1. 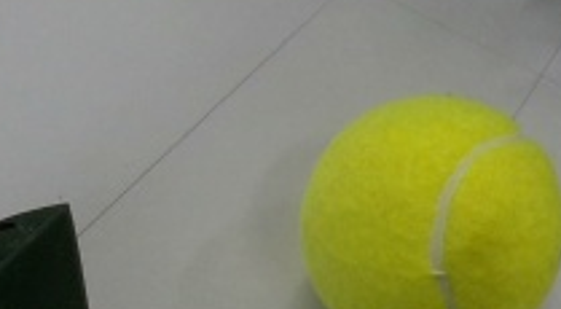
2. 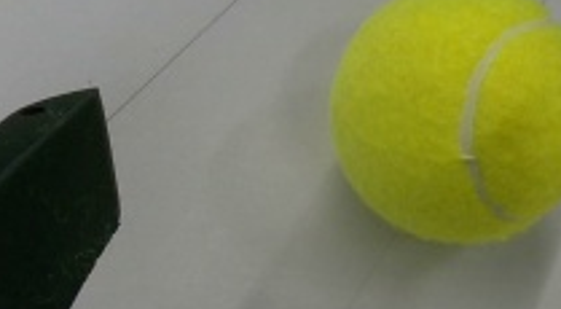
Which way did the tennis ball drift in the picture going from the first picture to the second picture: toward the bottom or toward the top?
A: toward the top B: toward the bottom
A
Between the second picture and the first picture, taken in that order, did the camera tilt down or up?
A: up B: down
A
